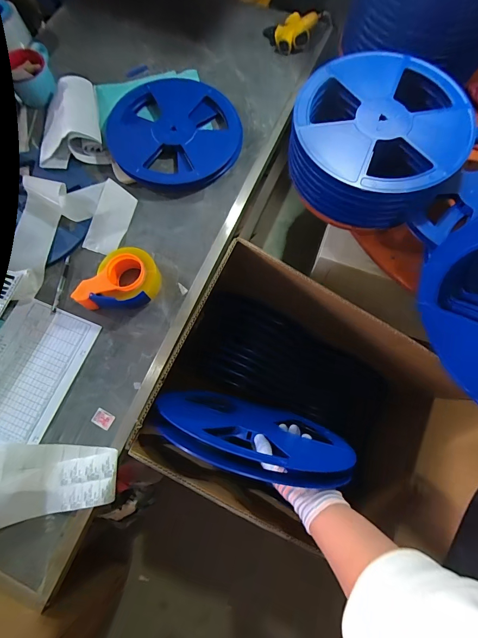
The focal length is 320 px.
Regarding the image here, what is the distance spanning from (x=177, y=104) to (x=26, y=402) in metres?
0.80

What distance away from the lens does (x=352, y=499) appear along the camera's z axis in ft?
2.15

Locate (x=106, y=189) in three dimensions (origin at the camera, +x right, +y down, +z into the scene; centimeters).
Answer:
(-32.0, -31.2, 77.6)

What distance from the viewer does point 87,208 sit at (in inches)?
30.17

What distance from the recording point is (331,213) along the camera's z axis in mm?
636

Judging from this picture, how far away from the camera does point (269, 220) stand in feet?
4.40

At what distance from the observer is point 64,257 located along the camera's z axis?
75.0 centimetres

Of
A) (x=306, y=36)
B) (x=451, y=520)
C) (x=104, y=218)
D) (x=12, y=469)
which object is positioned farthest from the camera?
(x=306, y=36)

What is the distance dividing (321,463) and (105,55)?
1246mm

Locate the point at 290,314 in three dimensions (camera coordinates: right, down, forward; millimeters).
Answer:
(117, -9, 724)

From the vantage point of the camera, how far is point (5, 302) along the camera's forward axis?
0.72 metres

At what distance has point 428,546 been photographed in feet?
1.83

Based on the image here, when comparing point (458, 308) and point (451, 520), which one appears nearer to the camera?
point (458, 308)

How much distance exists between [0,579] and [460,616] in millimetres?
735

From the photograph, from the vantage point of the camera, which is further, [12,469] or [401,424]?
[401,424]

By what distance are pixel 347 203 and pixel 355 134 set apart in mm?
122

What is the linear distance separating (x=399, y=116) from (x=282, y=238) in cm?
70.8

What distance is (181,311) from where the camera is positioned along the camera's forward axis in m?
0.71

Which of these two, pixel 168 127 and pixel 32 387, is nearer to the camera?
pixel 32 387

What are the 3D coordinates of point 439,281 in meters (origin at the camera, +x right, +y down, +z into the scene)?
(0.276, -0.052, 0.443)

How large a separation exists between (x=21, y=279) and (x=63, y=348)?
19.2 cm

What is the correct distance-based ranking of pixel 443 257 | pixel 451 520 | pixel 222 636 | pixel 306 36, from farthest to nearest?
pixel 222 636, pixel 306 36, pixel 451 520, pixel 443 257

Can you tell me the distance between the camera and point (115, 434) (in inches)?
24.96
